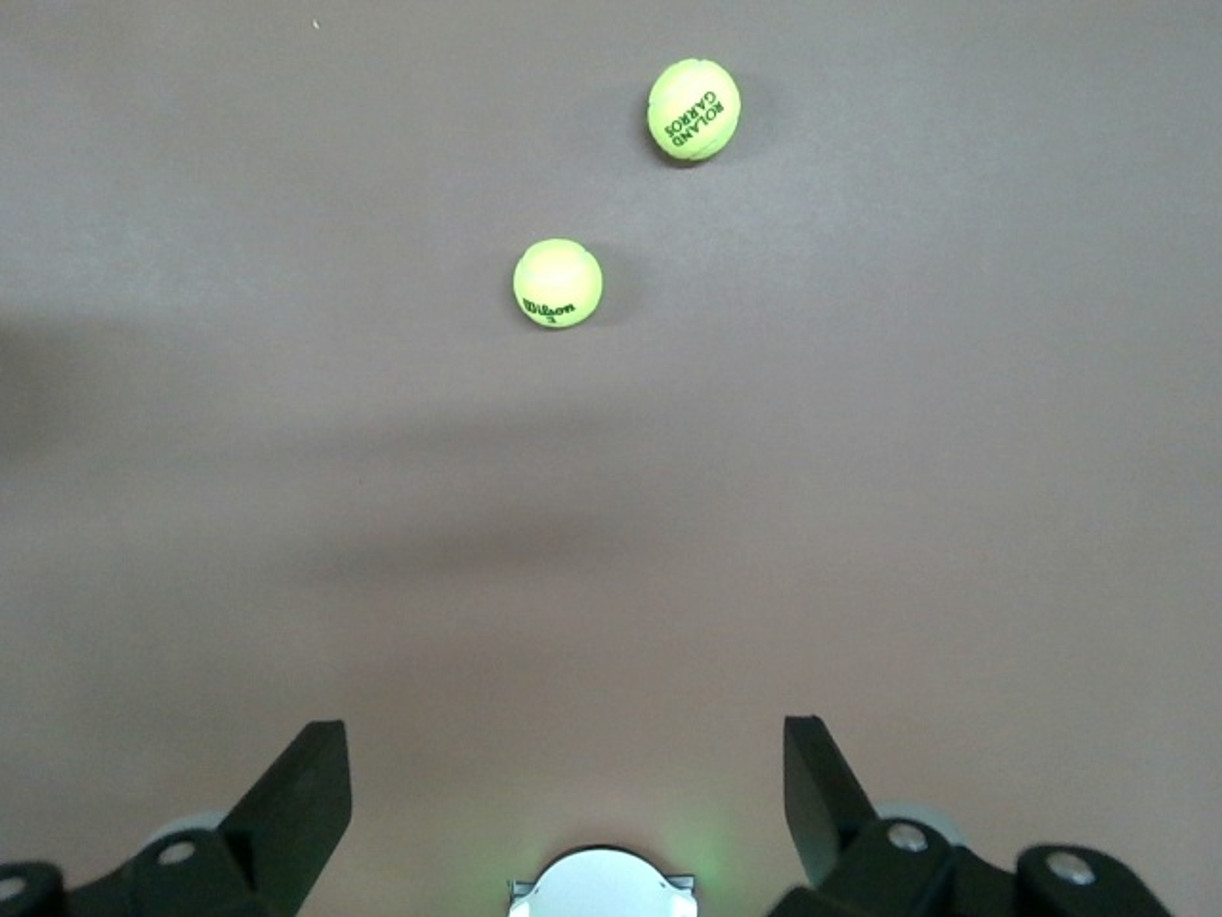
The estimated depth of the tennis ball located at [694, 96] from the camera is 516 mm.
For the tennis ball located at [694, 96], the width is 66 mm.
